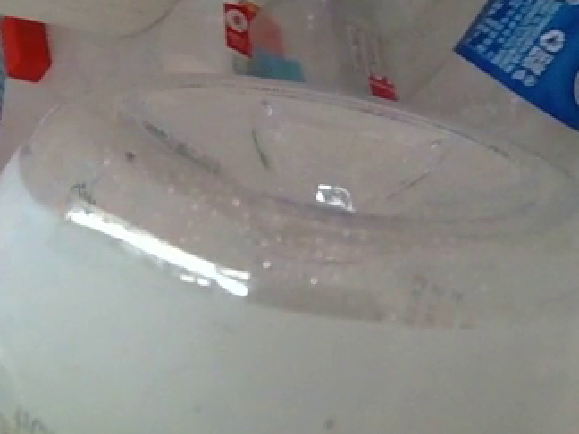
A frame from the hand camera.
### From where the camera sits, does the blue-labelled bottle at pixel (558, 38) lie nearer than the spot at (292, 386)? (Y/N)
N

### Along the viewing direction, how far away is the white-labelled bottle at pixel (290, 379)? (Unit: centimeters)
5.0 centimeters

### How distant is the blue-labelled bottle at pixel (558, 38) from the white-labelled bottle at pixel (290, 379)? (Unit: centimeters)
22.0 centimeters

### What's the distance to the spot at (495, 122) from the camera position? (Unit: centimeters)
25.3 centimeters

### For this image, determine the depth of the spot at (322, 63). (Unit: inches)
12.7 inches

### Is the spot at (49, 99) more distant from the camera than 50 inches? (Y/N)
N

